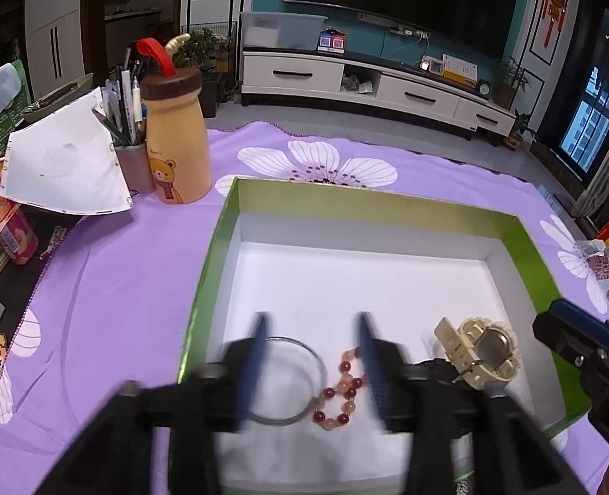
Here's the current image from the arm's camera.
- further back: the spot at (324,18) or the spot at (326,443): the spot at (324,18)
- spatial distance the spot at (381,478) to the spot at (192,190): 315 mm
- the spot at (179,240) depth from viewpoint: 252 mm
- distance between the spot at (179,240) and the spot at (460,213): 267 mm
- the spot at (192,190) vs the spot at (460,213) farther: the spot at (192,190)
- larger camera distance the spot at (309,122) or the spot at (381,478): the spot at (309,122)
